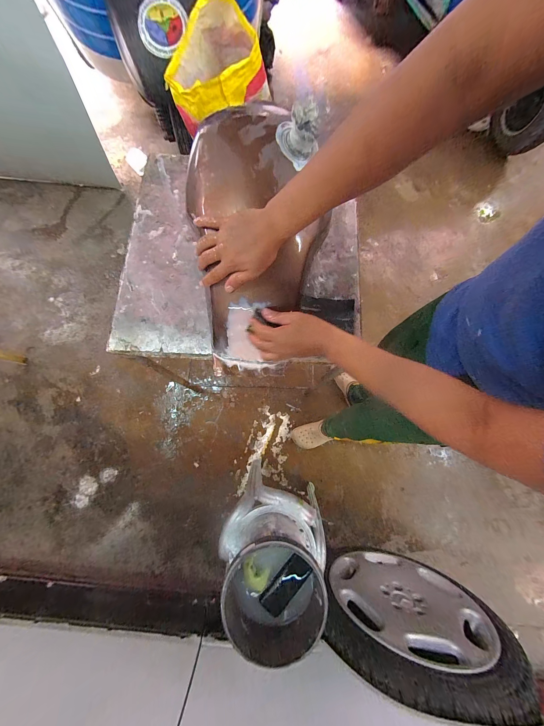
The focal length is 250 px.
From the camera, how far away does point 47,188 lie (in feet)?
4.882

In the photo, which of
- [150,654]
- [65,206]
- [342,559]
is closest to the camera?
[150,654]

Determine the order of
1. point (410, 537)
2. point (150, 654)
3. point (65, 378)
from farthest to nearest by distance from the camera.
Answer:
point (65, 378) > point (410, 537) > point (150, 654)

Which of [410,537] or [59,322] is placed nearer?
[410,537]

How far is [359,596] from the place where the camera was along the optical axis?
81.4 centimetres

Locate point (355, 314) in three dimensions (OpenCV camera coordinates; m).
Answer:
(0.204, -0.118, 0.607)

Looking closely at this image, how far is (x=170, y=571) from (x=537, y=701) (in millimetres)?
1146

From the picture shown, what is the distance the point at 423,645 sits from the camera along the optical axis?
66.5 cm

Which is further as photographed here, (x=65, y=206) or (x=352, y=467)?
(x=65, y=206)

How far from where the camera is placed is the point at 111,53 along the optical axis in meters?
1.139

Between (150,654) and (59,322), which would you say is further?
(59,322)

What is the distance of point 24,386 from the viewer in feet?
4.131

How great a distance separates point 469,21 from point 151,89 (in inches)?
55.67

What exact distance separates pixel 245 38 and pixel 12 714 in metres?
2.071

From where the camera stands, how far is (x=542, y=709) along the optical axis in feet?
1.806

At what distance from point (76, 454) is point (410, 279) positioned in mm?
1991

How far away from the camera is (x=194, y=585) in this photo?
1021 mm

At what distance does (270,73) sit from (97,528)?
2.894m

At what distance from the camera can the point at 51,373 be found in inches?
49.71

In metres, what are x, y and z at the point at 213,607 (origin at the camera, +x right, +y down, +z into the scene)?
(-0.177, 0.745, 0.756)

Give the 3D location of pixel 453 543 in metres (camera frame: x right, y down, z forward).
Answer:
(0.809, 0.805, 1.106)

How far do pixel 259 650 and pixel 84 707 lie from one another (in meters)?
0.381

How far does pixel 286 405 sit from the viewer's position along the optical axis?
1258mm
